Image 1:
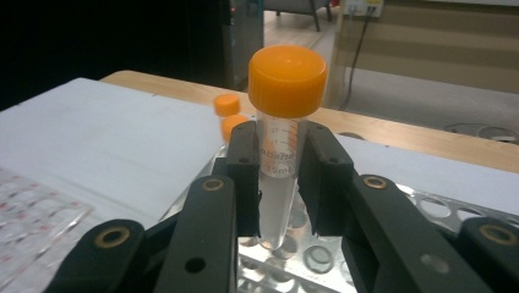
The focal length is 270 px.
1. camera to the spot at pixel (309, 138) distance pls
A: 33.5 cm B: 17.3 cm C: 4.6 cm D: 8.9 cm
D
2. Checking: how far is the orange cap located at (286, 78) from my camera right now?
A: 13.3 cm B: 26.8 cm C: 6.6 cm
C
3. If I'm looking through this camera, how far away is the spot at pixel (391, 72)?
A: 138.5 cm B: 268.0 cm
A
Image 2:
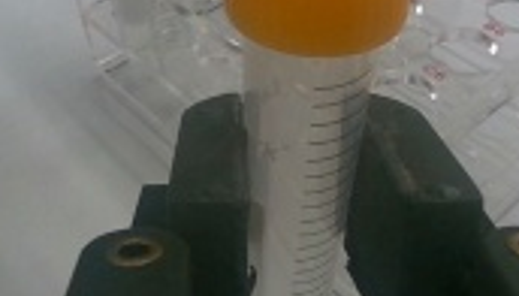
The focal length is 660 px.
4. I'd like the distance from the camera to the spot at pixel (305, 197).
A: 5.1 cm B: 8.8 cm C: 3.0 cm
B
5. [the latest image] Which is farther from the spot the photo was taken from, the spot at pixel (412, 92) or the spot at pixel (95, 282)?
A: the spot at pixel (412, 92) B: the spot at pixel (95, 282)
A
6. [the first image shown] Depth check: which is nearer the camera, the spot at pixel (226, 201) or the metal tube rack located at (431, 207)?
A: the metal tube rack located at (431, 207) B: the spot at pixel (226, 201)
B
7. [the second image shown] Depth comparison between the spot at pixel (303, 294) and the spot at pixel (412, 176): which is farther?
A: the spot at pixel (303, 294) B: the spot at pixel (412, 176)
A
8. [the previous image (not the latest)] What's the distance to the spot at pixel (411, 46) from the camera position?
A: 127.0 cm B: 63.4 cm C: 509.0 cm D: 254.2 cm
A
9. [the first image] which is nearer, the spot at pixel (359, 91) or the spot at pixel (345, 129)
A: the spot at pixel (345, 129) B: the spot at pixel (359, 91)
A
